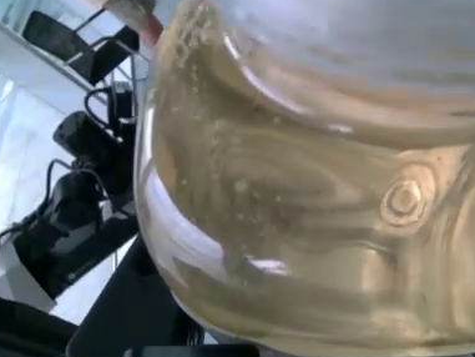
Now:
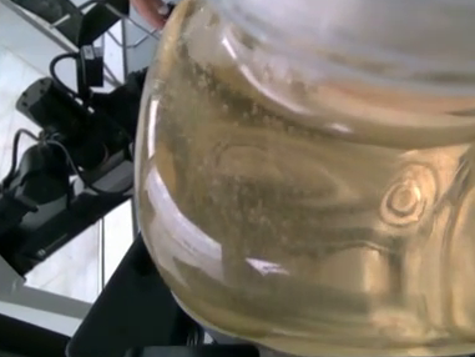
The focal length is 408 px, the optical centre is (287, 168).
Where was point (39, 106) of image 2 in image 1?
[75, 137]
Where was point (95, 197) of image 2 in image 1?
[122, 222]
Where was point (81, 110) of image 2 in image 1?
[111, 140]
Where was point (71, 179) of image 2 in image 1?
[100, 204]
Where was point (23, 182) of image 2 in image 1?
[57, 209]
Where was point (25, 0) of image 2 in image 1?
[39, 40]
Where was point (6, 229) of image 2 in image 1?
[40, 254]
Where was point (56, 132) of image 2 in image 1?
[89, 161]
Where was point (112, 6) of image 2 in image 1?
[123, 43]
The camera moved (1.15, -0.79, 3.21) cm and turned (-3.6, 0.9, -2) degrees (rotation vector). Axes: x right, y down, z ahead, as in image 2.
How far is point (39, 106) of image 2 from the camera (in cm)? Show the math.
Same point in image 1: (75, 137)
Lens distortion: small
With the camera's turn undone = (75, 137) rotated by (3.6, -0.9, 2) degrees = (67, 103)
Parallax in x = 67 - 39 = 28 px
Pixels from centre = 67 - 287 = -220 px
Depth = (focal length × move right - pixels from centre × move ahead) / parallax = (408 × 1.15 - (-220) × 3.21) / 28 = (469.2 - (-706.2)) / 28 = 1175.4 / 28 = 42.0 cm
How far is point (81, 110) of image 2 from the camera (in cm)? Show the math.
Same point in image 1: (111, 140)
Lens distortion: small
With the camera's turn undone = (111, 140) rotated by (3.6, -0.9, 2) degrees = (104, 107)
Parallax in x = 104 - 81 = 23 px
Pixels from centre = 104 - 287 = -183 px
Depth = (focal length × move right - pixels from centre × move ahead) / parallax = (408 × 1.15 - (-183) × 3.21) / 23 = (469.2 - (-587.43)) / 23 = 1056.63 / 23 = 45.9 cm
